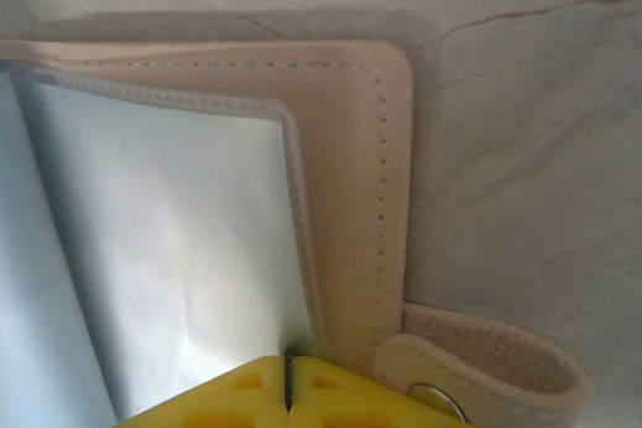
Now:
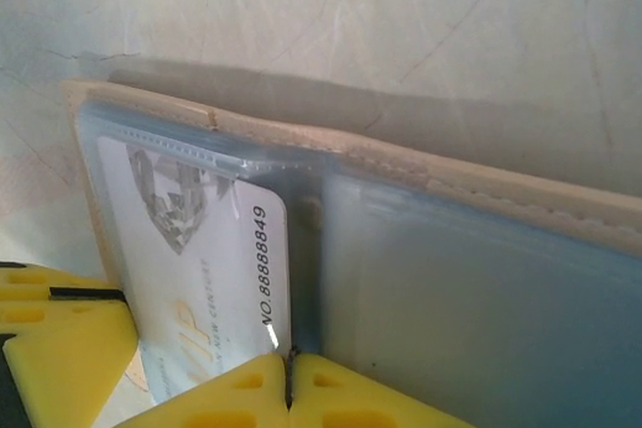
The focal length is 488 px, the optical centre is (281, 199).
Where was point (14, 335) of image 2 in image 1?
out of view
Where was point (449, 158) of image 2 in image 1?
[90, 39]
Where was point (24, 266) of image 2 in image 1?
out of view
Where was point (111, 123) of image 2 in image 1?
out of view
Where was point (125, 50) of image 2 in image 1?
out of view
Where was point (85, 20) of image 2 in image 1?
out of view
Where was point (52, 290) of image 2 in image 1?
out of view
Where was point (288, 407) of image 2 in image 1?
on the gripper
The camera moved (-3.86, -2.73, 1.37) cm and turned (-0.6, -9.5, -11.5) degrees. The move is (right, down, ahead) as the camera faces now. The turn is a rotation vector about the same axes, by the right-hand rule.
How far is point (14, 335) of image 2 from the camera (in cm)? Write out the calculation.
In image 1: out of view, so can't triangulate
Depth ≈ 10.6 cm
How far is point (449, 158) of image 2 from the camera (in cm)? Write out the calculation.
In image 1: (90, 39)
Lens distortion: small
Without the rotation = (90, 39) rotated by (0.6, 9.5, 11.5) degrees = (211, 15)
Shift in x = 211 − 449 = -238 px
Pixels from centre = 211 − 281 = -70 px
Depth = (focal length × move right − pixels from centre × move ahead) / shift = (488 × (-3.86) − (-70) × 1.37) / (-238) = (-1883.68 − (-95.9)) / (-238) = -1787.78 / (-238) = 7.5 cm
